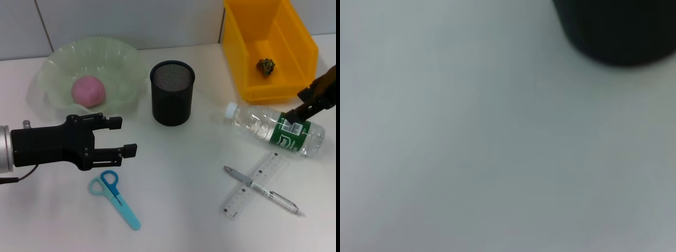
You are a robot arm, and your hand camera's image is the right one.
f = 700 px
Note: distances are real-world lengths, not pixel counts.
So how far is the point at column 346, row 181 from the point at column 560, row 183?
~114 millimeters
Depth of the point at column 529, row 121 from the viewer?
~369 millimeters
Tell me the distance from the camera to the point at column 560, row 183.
~350 millimeters
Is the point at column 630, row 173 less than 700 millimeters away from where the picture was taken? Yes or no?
yes
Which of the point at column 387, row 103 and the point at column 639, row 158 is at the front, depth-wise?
the point at column 639, row 158
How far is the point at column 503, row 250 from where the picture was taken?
~343 millimeters
